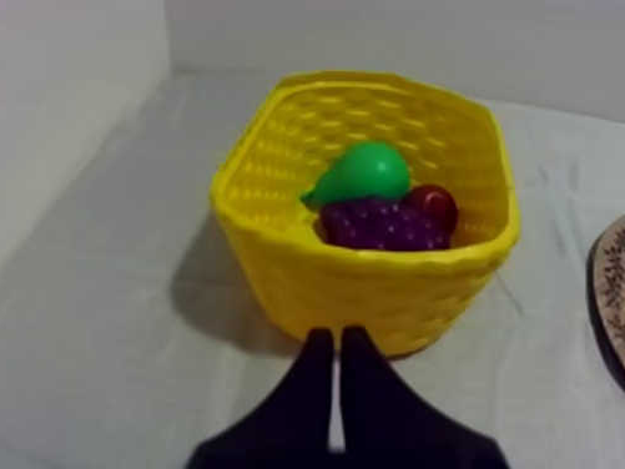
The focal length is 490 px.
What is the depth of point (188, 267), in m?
0.375
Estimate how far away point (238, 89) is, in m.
0.621
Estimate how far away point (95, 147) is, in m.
0.500
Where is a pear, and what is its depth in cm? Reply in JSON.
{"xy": [362, 172], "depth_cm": 38.9}
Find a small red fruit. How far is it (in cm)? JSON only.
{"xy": [433, 203], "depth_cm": 37.7}
